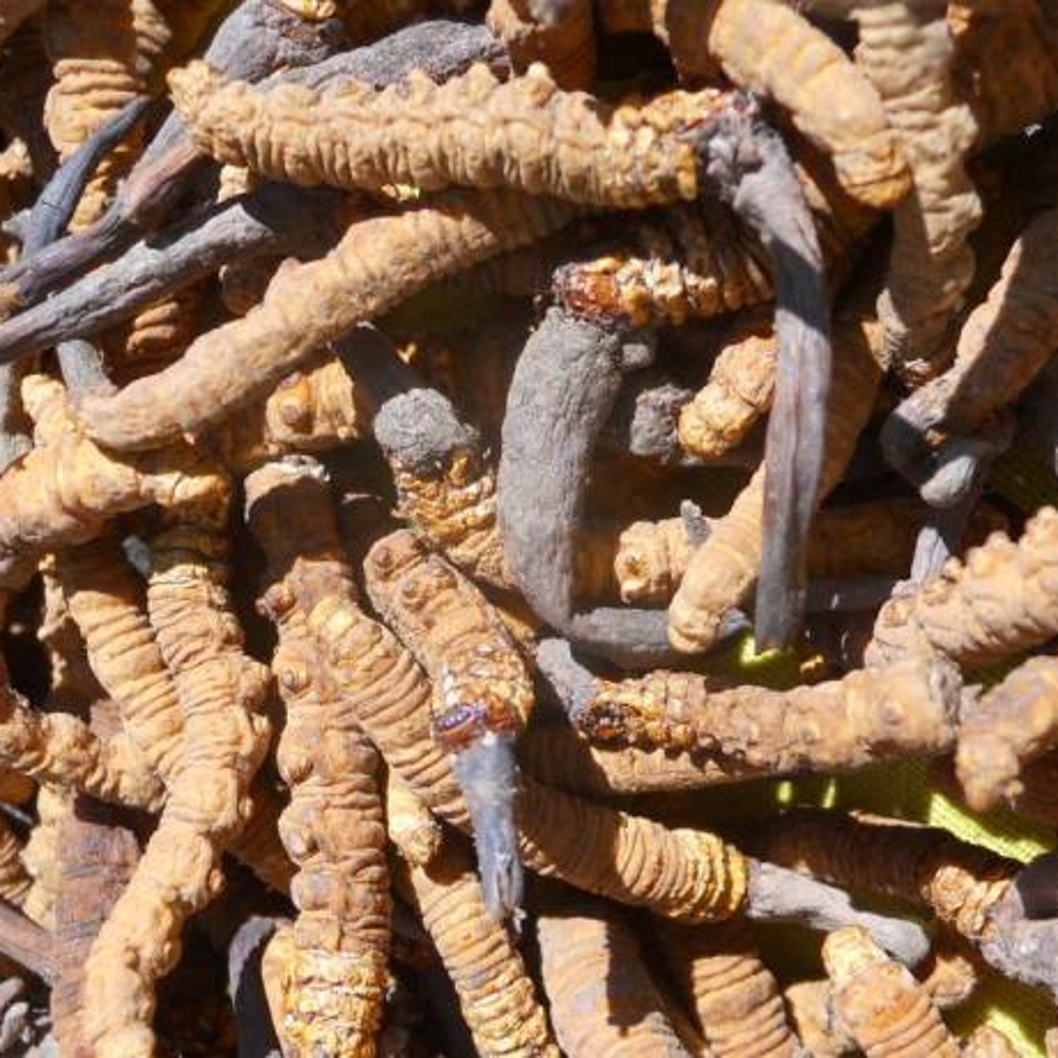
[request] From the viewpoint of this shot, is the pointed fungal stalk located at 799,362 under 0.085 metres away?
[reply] no
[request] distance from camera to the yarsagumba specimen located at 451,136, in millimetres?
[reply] 179 millimetres
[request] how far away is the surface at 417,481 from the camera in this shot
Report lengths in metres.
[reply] 0.195 metres
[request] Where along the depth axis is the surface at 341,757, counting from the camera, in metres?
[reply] 0.202 metres
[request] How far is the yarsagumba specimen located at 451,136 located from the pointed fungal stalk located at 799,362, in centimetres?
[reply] 3.1 centimetres
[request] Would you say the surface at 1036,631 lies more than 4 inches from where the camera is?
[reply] yes
